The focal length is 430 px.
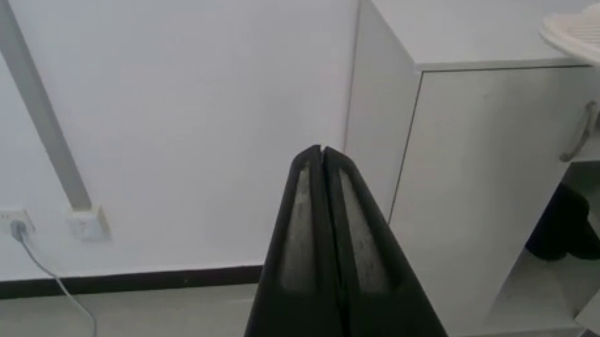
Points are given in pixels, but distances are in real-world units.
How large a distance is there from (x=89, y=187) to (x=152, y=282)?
0.297 meters

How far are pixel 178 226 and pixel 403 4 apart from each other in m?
0.592

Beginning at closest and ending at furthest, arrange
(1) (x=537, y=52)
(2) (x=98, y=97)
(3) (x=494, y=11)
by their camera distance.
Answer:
(1) (x=537, y=52), (3) (x=494, y=11), (2) (x=98, y=97)

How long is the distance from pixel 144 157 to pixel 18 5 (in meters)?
0.287

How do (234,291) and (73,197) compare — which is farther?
(234,291)

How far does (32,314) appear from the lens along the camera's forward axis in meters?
0.930

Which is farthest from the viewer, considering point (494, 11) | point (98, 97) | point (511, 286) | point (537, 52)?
point (511, 286)

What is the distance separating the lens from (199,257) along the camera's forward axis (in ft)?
3.094

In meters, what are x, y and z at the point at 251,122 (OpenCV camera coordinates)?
(-0.083, -0.078, 0.731)

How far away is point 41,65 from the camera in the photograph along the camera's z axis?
63.1 cm

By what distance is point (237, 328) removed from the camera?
0.918 m

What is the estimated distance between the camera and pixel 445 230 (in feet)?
1.961

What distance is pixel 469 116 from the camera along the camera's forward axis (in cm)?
46.9

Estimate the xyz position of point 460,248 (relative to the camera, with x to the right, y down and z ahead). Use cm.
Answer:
(23.4, 11.7, 63.4)

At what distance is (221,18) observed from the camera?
0.618m

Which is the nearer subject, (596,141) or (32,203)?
(596,141)

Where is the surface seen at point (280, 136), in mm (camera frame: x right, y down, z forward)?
(-35, -56, 756)

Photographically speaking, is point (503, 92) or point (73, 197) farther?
point (73, 197)

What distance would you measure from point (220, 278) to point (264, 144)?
0.392 meters

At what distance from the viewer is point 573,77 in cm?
45.7

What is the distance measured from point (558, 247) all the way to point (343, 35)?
0.501m

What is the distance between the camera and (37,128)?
674 millimetres

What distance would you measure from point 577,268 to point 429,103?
606mm
